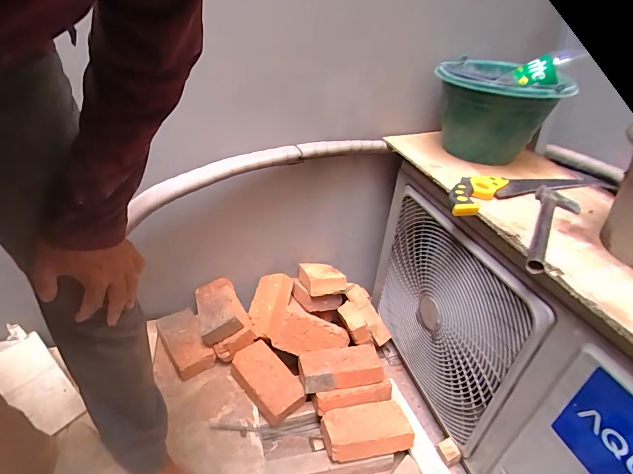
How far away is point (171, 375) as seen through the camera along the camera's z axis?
33.01 inches

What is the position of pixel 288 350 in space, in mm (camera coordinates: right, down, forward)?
(-70, 286, 868)

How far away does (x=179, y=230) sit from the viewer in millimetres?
920

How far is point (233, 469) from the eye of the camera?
69.5cm

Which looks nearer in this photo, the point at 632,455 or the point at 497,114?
the point at 632,455

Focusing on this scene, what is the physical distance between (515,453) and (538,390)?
0.159 metres

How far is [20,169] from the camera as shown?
1.271ft

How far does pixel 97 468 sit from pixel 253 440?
302 mm

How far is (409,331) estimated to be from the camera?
90.5 cm

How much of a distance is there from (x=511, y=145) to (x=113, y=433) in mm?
885

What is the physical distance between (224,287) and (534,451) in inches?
29.34

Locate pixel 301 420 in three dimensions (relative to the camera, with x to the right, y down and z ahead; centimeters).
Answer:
(-3.7, 44.3, 83.3)

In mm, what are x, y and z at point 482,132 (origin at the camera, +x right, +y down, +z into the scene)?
(331, -210, 688)

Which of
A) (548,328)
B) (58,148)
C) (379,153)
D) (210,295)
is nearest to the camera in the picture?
(58,148)

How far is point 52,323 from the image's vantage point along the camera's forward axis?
504mm

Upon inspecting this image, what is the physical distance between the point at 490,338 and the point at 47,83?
76.7 centimetres

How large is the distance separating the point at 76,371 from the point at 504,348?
0.696 metres

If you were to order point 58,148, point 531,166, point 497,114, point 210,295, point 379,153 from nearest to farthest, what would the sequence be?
point 58,148 → point 497,114 → point 531,166 → point 379,153 → point 210,295

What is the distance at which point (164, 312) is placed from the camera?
0.938 m

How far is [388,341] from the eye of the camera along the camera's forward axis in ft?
3.398

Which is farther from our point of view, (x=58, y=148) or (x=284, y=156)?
(x=284, y=156)

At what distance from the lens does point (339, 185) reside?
0.890 metres

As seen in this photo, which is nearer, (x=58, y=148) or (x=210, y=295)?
(x=58, y=148)
